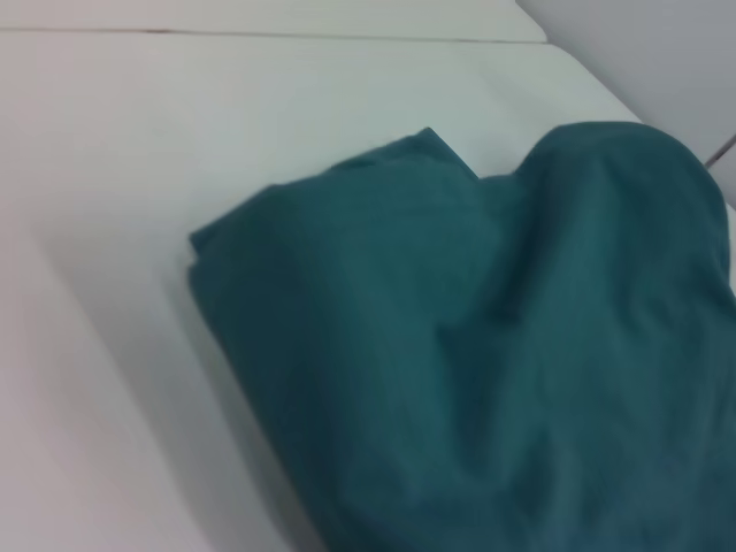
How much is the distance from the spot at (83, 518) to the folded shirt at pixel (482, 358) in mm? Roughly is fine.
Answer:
138mm
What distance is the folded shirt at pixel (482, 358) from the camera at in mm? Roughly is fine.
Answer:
252mm
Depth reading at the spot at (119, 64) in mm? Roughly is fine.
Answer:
323mm
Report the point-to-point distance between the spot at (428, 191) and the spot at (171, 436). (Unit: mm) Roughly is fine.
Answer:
129mm
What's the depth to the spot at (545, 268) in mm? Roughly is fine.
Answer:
288mm
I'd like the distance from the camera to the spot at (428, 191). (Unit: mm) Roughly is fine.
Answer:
268mm
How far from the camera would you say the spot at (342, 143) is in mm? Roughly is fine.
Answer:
376mm
